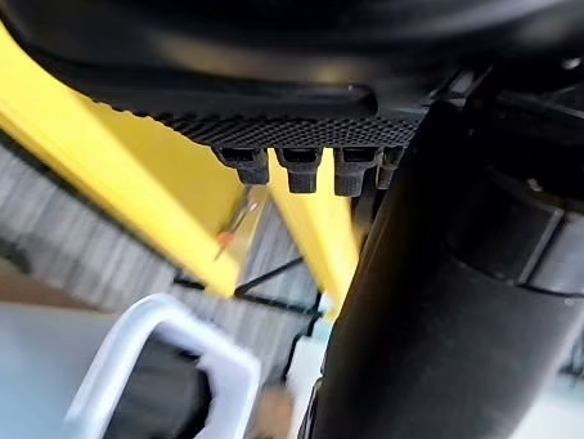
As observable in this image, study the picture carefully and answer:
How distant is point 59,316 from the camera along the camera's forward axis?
0.434 m

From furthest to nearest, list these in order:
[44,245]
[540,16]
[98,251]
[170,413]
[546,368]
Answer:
[98,251] → [44,245] → [170,413] → [546,368] → [540,16]

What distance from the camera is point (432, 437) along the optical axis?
0.080 m

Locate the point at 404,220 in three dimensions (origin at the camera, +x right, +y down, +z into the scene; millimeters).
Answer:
(21, 0, 71)

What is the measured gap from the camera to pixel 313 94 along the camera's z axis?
0.201 feet

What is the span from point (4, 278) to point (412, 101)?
62.3cm

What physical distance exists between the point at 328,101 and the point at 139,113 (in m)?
0.036

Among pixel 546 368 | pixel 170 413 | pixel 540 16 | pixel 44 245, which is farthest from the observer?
pixel 44 245

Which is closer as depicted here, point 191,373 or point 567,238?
point 567,238

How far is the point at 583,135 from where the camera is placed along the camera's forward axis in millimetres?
54

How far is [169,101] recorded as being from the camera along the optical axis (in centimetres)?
6.6

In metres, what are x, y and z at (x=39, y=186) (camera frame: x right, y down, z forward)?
(-0.493, -0.066, 0.816)

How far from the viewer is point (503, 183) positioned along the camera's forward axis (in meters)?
0.058

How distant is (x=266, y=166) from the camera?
0.464ft

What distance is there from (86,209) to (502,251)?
99.2 centimetres

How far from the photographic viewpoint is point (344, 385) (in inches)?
3.57

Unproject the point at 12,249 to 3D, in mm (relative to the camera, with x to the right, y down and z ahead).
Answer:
(-513, 54, 771)

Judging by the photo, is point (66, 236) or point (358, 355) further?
point (66, 236)

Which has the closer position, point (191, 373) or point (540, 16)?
point (540, 16)

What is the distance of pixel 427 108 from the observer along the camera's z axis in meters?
0.066

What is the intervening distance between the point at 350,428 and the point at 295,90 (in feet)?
0.242

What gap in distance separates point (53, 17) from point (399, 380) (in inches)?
3.26

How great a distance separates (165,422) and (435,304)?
2.108ft
